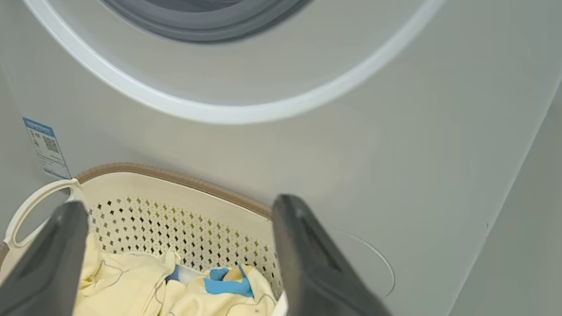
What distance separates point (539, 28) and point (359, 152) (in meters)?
0.151

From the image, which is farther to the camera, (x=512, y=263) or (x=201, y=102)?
(x=512, y=263)

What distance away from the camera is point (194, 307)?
17.40 inches

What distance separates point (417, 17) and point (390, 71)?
0.131 ft

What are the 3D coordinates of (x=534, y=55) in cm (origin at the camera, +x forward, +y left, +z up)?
(31.1, -14.7, 6.1)

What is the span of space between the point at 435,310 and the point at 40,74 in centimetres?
50.4

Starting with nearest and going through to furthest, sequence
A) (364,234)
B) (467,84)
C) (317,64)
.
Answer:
(467,84) → (317,64) → (364,234)

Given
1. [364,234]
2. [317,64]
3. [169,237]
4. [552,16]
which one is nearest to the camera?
[552,16]

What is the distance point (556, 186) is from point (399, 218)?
41.7 cm

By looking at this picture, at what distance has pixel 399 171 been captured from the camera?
40.2cm

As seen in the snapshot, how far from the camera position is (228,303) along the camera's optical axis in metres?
0.457

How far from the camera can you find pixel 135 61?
0.477m

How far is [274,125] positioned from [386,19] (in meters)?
0.130

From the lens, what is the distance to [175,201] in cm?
53.4

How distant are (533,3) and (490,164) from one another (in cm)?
11.6

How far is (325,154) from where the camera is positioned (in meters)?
0.422

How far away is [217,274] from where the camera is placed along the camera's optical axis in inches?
20.66

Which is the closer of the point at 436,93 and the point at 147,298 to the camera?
the point at 436,93

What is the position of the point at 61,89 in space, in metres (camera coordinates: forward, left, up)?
(0.530, 0.266, 0.084)

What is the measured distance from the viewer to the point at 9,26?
19.77 inches

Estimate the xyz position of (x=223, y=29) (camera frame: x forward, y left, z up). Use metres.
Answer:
(0.407, 0.051, 0.113)

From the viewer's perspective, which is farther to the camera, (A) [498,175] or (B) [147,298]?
(B) [147,298]

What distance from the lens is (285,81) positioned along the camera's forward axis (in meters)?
0.415
